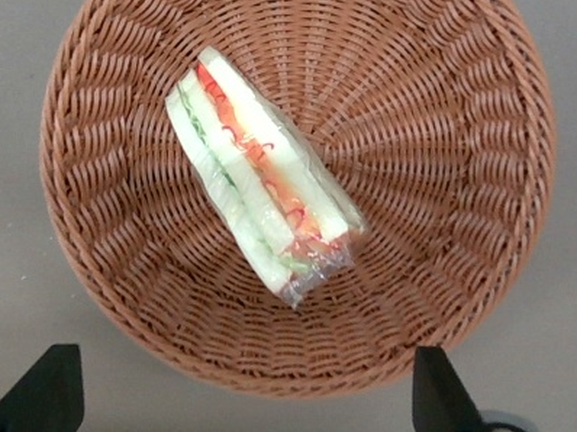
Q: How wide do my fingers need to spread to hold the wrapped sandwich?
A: Approximately 5.4 cm.
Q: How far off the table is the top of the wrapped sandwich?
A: Approximately 13.3 cm.
